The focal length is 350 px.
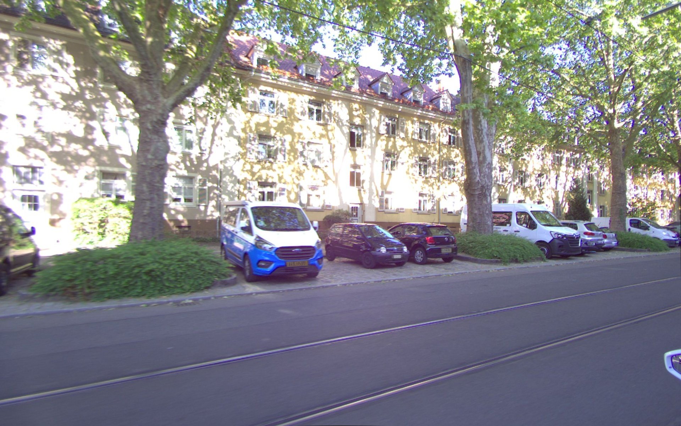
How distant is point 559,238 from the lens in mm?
14743

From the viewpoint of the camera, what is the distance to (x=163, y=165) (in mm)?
9032

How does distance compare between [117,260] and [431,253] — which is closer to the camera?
[117,260]

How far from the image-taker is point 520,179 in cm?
3703

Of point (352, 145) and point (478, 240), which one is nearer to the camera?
point (478, 240)

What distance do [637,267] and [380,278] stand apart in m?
8.67

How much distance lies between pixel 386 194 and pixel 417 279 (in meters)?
19.0

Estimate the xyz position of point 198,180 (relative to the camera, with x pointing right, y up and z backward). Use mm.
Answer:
(-8439, 1931, -20302)

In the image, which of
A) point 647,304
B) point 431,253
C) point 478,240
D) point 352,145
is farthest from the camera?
point 352,145

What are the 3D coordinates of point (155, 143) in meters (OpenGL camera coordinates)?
(-4.70, 1.72, -8.76)

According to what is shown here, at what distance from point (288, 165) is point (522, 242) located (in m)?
15.0

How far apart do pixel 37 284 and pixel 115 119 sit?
49.4ft

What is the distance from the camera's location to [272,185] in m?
23.1

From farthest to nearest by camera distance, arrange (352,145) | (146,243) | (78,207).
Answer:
(352,145)
(78,207)
(146,243)

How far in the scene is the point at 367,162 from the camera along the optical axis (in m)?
26.6

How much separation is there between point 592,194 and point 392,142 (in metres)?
32.2

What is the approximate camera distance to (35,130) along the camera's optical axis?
656 inches

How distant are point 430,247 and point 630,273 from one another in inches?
226

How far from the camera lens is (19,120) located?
16.4 metres

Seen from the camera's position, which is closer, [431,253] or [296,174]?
[431,253]

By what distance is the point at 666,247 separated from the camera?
67.5 ft

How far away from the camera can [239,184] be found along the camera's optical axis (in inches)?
859

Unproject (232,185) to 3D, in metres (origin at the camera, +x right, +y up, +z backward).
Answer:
(-6.76, 1.77, -21.30)
